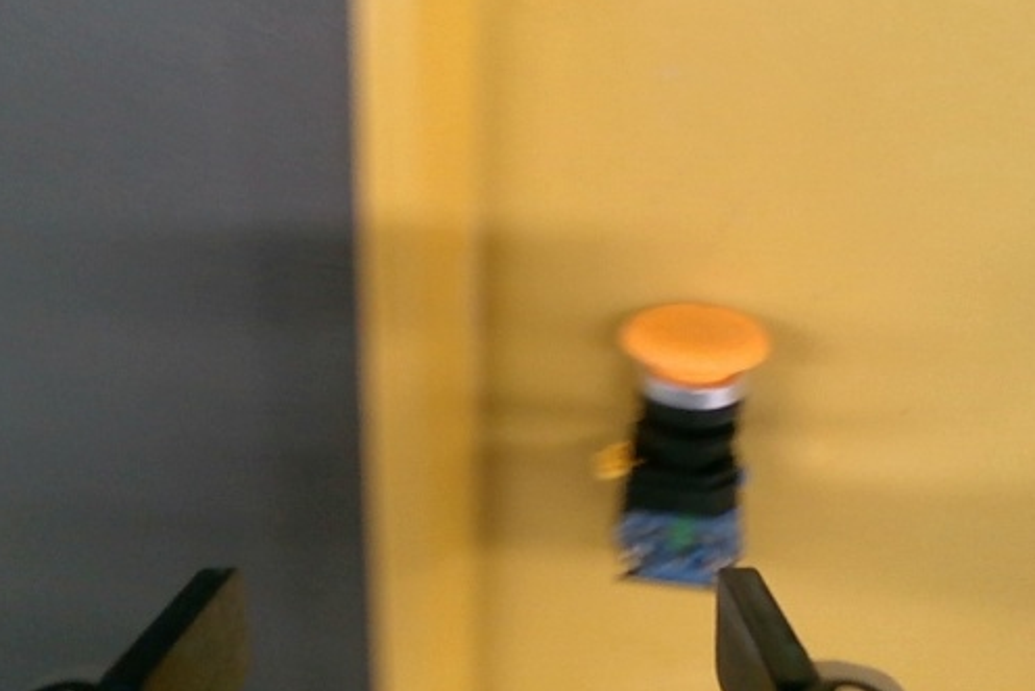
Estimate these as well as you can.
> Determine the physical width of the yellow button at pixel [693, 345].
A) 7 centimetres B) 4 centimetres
B
